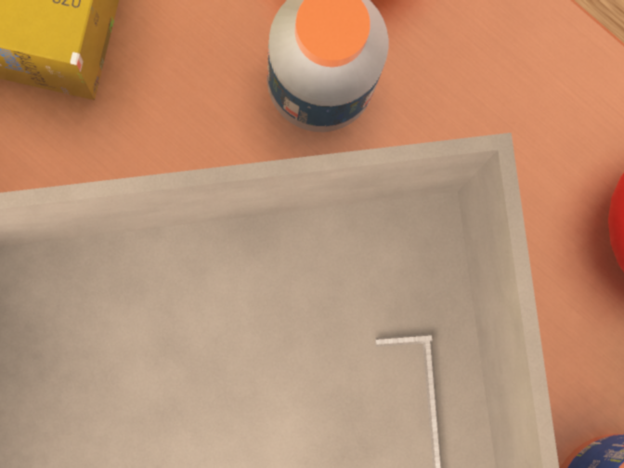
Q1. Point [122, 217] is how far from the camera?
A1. 65.3 centimetres

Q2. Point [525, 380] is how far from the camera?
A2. 59.6 centimetres

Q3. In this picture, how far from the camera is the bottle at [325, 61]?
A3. 61.6 centimetres

